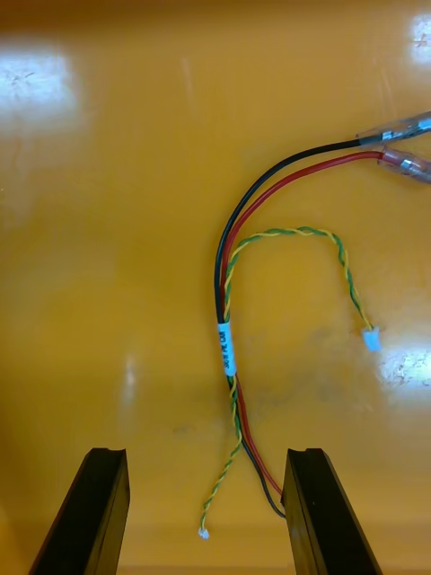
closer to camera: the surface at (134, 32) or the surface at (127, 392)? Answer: the surface at (134, 32)
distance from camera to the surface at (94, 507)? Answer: roughly 81 mm
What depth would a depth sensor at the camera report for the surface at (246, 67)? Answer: roughly 98 mm
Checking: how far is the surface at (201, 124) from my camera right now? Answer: roughly 105 mm
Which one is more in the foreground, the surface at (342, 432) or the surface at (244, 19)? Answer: the surface at (244, 19)
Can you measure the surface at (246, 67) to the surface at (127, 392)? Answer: roughly 125 mm
